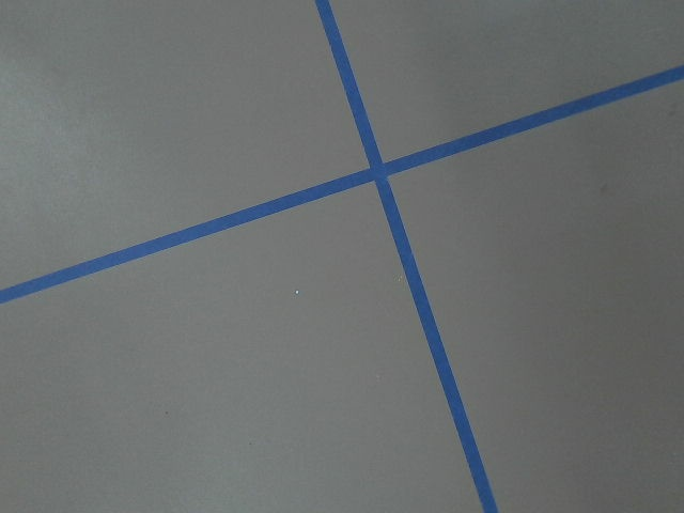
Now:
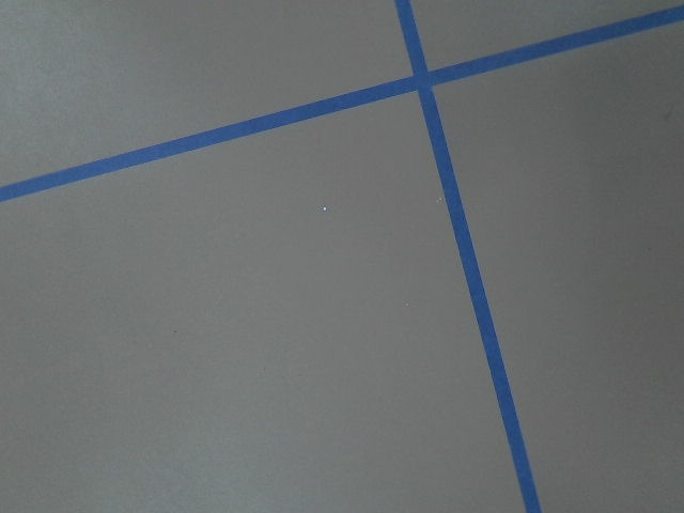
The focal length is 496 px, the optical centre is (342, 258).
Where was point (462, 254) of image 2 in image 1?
[425, 327]
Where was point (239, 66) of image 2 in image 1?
[214, 169]
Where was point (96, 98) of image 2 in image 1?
[88, 204]
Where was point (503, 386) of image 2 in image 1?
[472, 447]
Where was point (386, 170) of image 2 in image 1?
[351, 254]
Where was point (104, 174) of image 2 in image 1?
[97, 272]
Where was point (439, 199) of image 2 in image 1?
[401, 277]
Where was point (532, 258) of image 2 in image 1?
[490, 326]
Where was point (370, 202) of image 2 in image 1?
[338, 283]
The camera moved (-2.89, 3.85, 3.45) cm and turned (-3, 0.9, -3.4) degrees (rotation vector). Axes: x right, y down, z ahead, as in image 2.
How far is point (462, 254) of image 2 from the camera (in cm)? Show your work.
Match in image 1: (425, 327)
Lens distortion: small
Without the rotation = (425, 327) rotated by (3, -0.9, 3.4) degrees = (413, 305)
Disparity in y = 305 - 254 = 51 px
Pixels from centre = 305 - 258 = 47 px
Depth = (focal length * move down - pixels from centre * move ahead) / disparity = (496 * 3.85 - 47 * 3.45) / 51 = (1909.6 - 162.15) / 51 = 1747.45 / 51 = 34.3 cm
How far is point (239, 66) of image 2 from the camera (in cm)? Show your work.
Match in image 1: (214, 169)
Lens distortion: small
Without the rotation = (214, 169) rotated by (3, -0.9, 3.4) degrees = (211, 134)
Disparity in y = 134 - 66 = 68 px
Pixels from centre = 134 - 258 = -124 px
Depth = (focal length * move down - pixels from centre * move ahead) / disparity = (496 * 3.85 - (-124) * 3.45) / 68 = (1909.6 - (-427.8)) / 68 = 2337.4 / 68 = 34.4 cm
